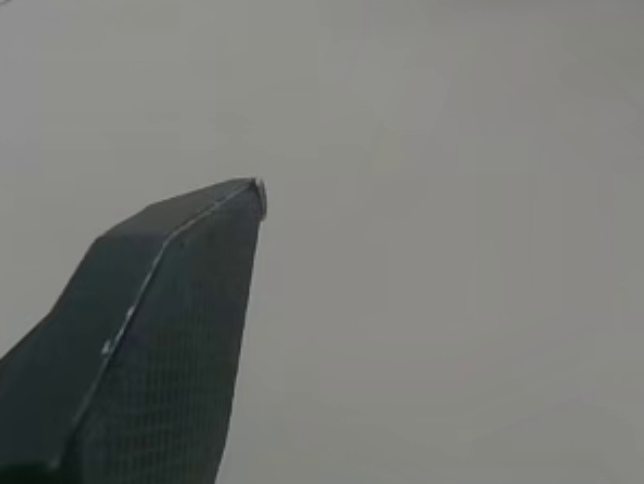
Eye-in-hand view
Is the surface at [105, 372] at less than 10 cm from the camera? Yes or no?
yes
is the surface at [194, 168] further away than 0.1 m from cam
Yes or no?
yes
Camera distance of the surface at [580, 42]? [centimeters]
26.9 cm
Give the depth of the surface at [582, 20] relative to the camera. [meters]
0.280 m
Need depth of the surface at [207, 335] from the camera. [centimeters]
8.3 cm
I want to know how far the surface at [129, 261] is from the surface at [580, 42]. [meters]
0.229 m
